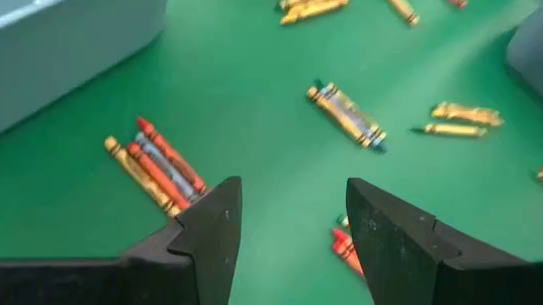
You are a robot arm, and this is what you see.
(1) If I draw an arrow from the gripper to the blue crayon seen at (149, 147), does it point left or right?
Solution: left
(2) If this photo were printed across a two-page spread, which page would the yellow crayon seen at (117, 151) be on, left or right?
Solution: left
